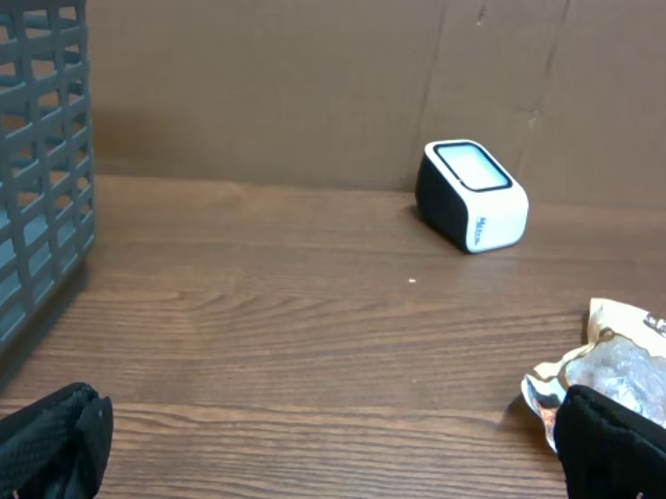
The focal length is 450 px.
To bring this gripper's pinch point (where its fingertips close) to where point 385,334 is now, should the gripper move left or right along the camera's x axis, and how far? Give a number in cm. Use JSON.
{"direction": "right", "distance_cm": 4.6}

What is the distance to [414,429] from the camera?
0.294 m

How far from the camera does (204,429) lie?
277mm

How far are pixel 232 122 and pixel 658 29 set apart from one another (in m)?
0.527

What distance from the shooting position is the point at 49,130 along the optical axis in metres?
0.273

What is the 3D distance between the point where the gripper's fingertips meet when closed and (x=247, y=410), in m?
0.216

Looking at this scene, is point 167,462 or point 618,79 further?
point 618,79

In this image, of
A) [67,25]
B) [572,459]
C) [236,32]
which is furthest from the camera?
[236,32]

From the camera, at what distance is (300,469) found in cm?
26.1

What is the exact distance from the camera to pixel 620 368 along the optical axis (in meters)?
0.315

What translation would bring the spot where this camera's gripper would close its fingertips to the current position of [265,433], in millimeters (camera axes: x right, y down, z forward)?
(-38, 81, 184)

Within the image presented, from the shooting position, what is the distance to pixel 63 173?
323 millimetres

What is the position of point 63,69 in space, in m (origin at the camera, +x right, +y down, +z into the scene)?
(-0.172, -0.114, 0.279)

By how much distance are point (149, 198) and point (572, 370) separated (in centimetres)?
47.6

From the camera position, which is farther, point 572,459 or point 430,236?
point 430,236

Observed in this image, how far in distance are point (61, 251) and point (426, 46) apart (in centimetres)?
45.4

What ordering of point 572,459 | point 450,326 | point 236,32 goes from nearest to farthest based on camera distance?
point 572,459 < point 450,326 < point 236,32

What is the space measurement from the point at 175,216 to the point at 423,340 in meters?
0.312

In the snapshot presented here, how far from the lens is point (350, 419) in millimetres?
295

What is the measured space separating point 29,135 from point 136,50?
0.331 metres

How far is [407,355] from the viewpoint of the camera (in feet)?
1.155

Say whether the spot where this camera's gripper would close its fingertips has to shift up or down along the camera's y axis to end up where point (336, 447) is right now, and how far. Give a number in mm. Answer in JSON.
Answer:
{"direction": "down", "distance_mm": 88}

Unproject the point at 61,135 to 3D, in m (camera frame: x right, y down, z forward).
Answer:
(-0.180, -0.076, 0.292)

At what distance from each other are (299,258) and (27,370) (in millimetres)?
249

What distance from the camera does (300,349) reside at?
34.6 centimetres

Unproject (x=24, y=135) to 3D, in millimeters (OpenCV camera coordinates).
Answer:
(-175, -65, 248)
